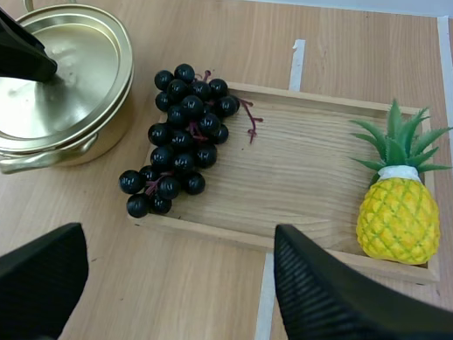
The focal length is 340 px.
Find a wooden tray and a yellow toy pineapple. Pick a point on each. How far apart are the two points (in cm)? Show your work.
Wooden tray: pixel (296, 177), depth: about 32.4 cm
Yellow toy pineapple: pixel (397, 230), depth: about 24.3 cm
Gap across the image: about 6.3 cm
Depth gap = 32.4 - 24.3 = 8.1 cm
Distance = sqrt(gap across the image^2 + depth gap^2) = sqrt(6.3^2 + 8.1^2) = 10.3 cm
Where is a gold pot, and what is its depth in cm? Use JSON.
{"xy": [63, 121], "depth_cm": 29.6}
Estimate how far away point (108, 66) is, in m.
0.32
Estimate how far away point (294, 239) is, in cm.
10.0
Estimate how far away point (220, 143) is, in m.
0.34
